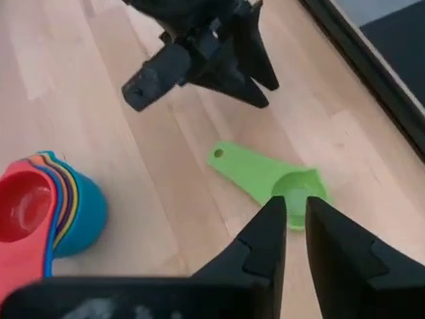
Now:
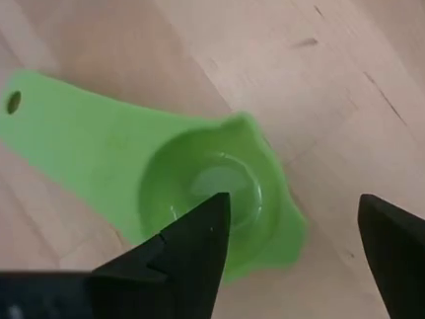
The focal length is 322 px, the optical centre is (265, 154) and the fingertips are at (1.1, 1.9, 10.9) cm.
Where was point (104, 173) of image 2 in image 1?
[257, 183]
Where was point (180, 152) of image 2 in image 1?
[287, 180]
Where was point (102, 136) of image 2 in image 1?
[258, 169]
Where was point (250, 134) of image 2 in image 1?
[317, 176]
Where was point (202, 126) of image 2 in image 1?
[299, 170]
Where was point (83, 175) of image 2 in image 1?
[249, 183]
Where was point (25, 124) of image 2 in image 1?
[224, 162]
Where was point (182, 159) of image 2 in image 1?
[287, 183]
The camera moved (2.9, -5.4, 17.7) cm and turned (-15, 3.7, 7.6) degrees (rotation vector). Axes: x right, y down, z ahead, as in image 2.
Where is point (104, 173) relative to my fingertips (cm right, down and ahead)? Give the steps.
Match in image 1: (257, 183)
Lens distortion: small
Corrected for the turn = (257, 183) rotated by (15, -3.7, -7.6) degrees = (234, 100)
Shift in x = 234 - 104 = 130 px
Pixels from centre = 234 - 265 = -31 px
Depth = (focal length * move right - pixels from centre * move ahead) / shift = (322 * 2.9 - (-31) * 17.7) / 130 = (933.8 - (-548.7)) / 130 = 1482.5 / 130 = 11.4 cm
Right of the camera = (x - centre x) * depth / focal length = (104 - 265) * 11.4 / 322 = -5.7 cm
Down from the camera = (y - centre y) * depth / focal length = (173 - 154) * 11.4 / 322 = 0.7 cm
Offset = (right, down, depth) - fingertips = (-5.7, 0.7, 11.4) - (1.1, 1.9, 10.9) = (-6.8, -1.2, 0.5) cm
Between the fingers? no
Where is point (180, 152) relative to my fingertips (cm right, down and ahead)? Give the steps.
Match in image 1: (287, 180)
Lens distortion: small
Corrected for the turn = (287, 180) rotated by (15, -3.7, -7.6) degrees = (264, 93)
Shift in x = 264 - 180 = 84 px
Pixels from centre = 264 - 265 = -1 px
Depth = (focal length * move right - pixels from centre * move ahead) / shift = (322 * 2.9 - (-1) * 17.7) / 84 = (933.8 - (-17.7)) / 84 = 951.5 / 84 = 11.3 cm
Right of the camera = (x - centre x) * depth / focal length = (180 - 265) * 11.3 / 322 = -3.0 cm
Down from the camera = (y - centre y) * depth / focal length = (152 - 154) * 11.3 / 322 = -0.1 cm
Offset = (right, down, depth) - fingertips = (-3.0, -0.1, 11.3) - (1.1, 1.9, 10.9) = (-4.1, -2.0, 0.4) cm
Between the fingers? maybe
